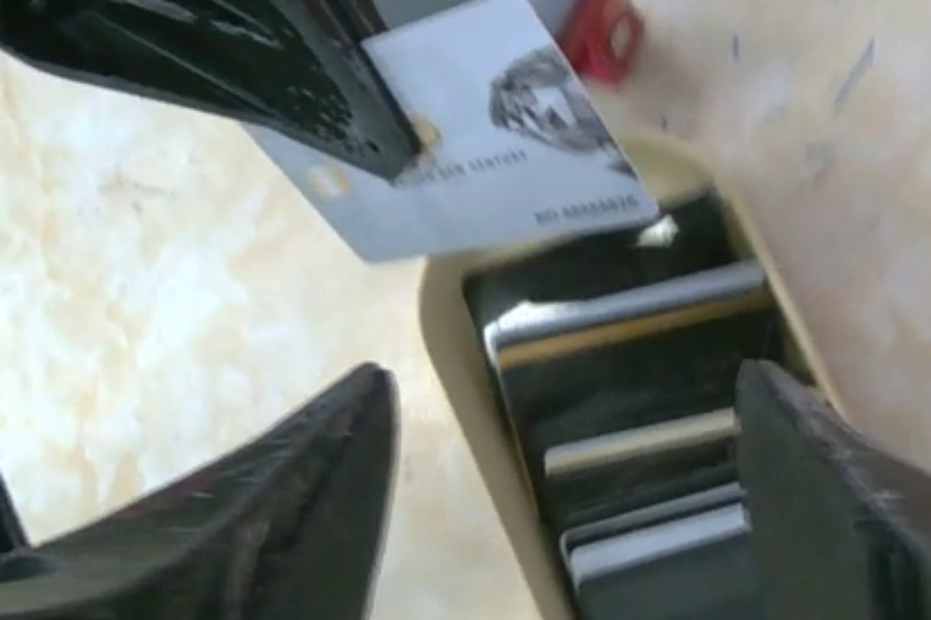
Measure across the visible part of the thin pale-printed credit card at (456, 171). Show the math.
True size ≈ 5.1 cm
Edges: (372, 39), (502, 244)
Size in the image = √((502 − 372)² + (244 − 39)²) = 243 px
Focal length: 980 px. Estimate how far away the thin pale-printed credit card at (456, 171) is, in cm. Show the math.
Distance from the camera = focal length × true size / size in the image = 980 × 5.1 / 243 = 20.6 cm
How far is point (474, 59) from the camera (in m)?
0.178
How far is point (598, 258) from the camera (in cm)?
30.2
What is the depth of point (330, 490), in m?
0.109
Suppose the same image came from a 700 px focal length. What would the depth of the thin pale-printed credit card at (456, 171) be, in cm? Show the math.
Distance from the camera = focal length × true size / size in the image = 700 × 5.1 / 243 = 14.7 cm
